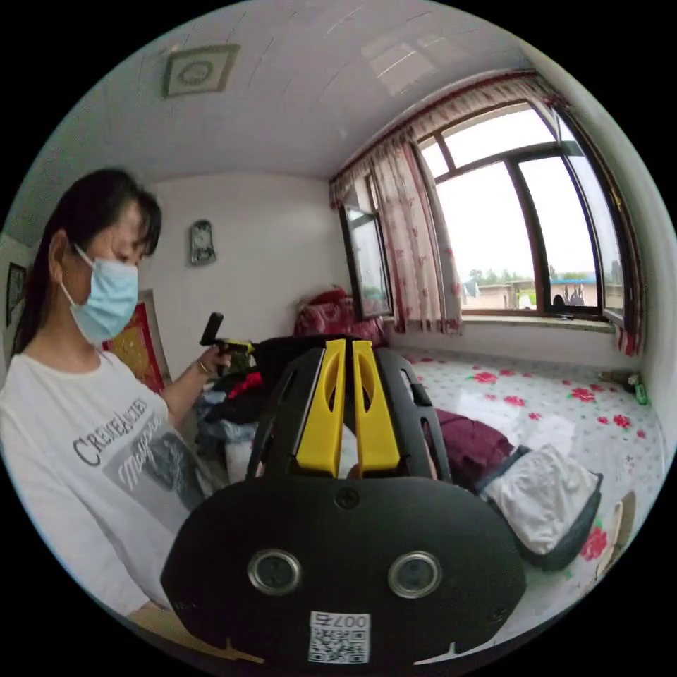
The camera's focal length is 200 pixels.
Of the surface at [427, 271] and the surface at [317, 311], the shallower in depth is the surface at [427, 271].
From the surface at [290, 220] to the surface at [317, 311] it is 5.1 feet.
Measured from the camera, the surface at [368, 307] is 9.7 feet away.
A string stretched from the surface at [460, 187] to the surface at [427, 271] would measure 4.2 feet.
